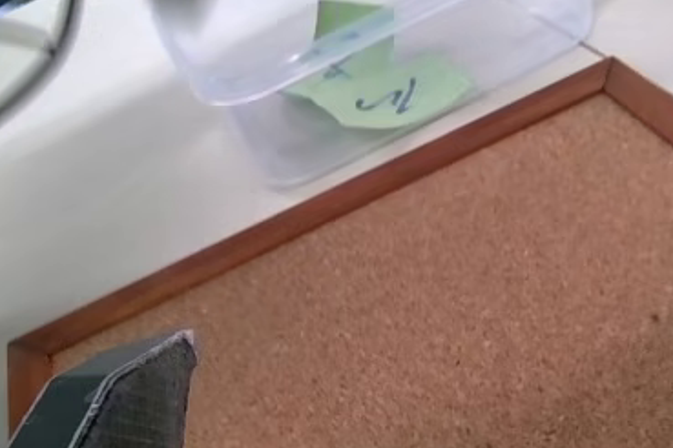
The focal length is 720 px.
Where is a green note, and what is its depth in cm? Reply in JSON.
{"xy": [403, 95], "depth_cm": 36.9}
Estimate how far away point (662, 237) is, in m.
0.259
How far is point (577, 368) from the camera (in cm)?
23.2
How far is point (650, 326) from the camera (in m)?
0.236
